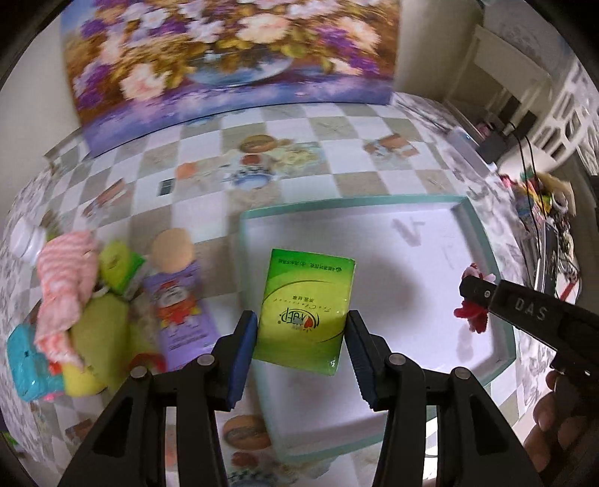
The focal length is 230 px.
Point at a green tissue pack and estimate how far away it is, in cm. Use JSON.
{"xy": [305, 308], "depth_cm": 11.5}
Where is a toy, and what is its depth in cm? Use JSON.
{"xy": [472, 318], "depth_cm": 13.8}
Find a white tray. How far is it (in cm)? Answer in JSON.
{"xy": [374, 200], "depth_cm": 23.2}
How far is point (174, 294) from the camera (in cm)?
19.1
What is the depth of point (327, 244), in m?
0.233
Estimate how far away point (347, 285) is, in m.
0.117
